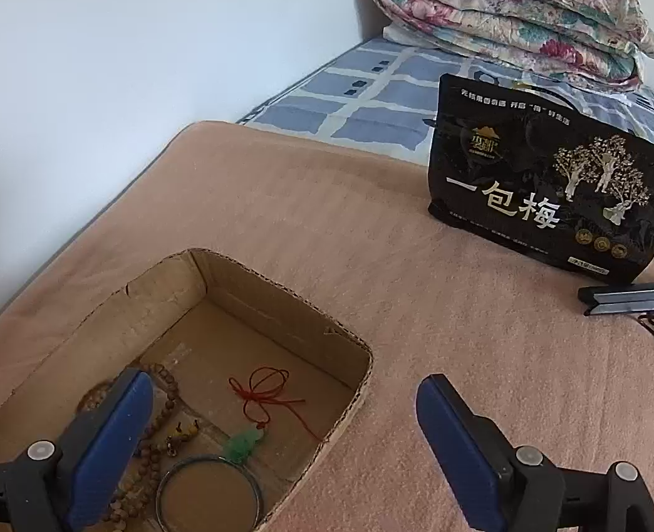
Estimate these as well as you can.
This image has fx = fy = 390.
Question: Where in the image do you see the black bag, and how far from the camera (in cm)?
Answer: column 547, row 190, 29.4 cm

Question: Depth estimate for the folded quilt at column 510, row 2, please. Use a full sentence.
Answer: The camera's distance to the folded quilt at column 510, row 2 comes out to 68.0 cm.

Question: Give me the depth of point column 205, row 14. Use a full sentence.
Answer: The distance from the camera to point column 205, row 14 is 44.8 cm.

Question: distance from camera to point column 243, row 359? Use a full sentence.
Answer: Point column 243, row 359 appears at a camera distance of 27.1 cm.

